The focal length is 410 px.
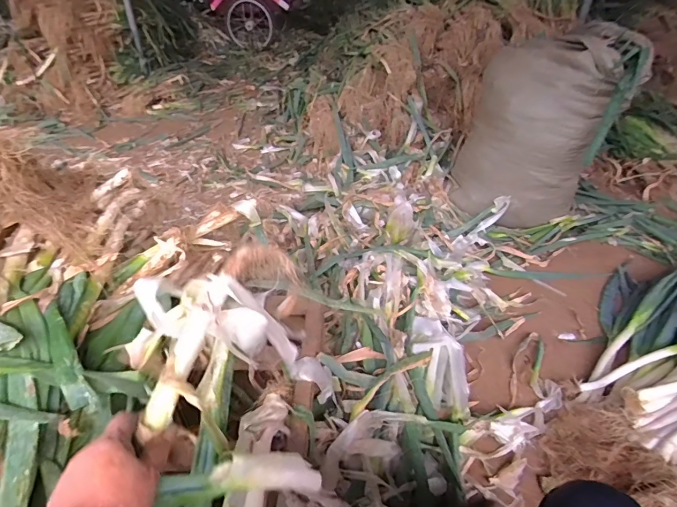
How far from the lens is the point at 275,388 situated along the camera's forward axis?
24.81 inches

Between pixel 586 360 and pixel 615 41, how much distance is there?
3.210 ft

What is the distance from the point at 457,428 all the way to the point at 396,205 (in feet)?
2.954

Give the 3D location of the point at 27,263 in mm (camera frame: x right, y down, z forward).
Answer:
(-486, 16, 638)

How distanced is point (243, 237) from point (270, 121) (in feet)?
5.716

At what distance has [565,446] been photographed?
0.878 metres

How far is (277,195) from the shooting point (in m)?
1.801

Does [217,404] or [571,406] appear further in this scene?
[571,406]

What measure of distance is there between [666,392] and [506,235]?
2.464 ft

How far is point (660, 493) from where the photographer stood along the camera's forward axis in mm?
695

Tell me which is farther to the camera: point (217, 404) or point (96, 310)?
point (96, 310)

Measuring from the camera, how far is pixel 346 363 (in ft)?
3.229

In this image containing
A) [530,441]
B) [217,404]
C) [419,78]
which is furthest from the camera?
[419,78]

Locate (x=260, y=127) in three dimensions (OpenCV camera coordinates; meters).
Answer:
(-0.472, -0.768, 2.482)

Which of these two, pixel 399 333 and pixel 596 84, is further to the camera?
pixel 596 84

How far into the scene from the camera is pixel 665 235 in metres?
1.550

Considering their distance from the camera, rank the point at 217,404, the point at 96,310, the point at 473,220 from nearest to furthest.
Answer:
the point at 217,404, the point at 96,310, the point at 473,220

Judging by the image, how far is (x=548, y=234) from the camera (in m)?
1.529

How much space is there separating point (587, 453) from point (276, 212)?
3.974 feet

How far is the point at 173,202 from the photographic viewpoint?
176.7 centimetres

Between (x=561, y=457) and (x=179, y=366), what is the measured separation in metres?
0.828

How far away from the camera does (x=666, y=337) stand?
1.100 m

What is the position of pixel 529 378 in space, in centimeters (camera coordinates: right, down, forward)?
(49.6, 32.6, 106.1)
